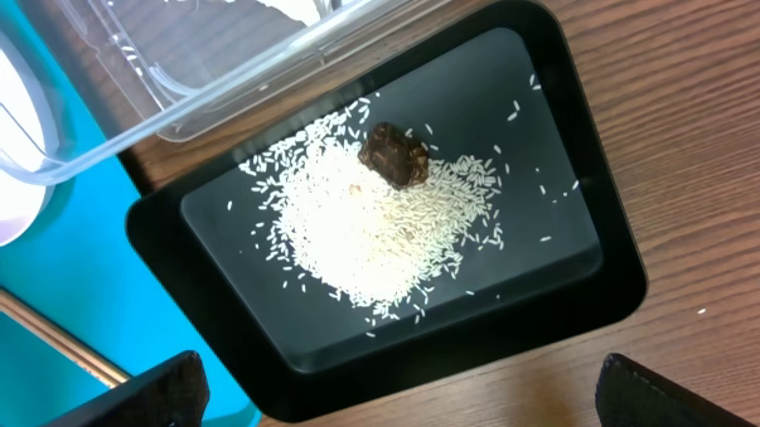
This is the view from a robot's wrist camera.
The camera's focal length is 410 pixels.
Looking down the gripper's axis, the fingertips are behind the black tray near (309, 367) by 17.7 centimeters.
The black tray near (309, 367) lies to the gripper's left.
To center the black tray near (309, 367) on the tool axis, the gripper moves 7.3 centimeters left and 16.7 centimeters down.
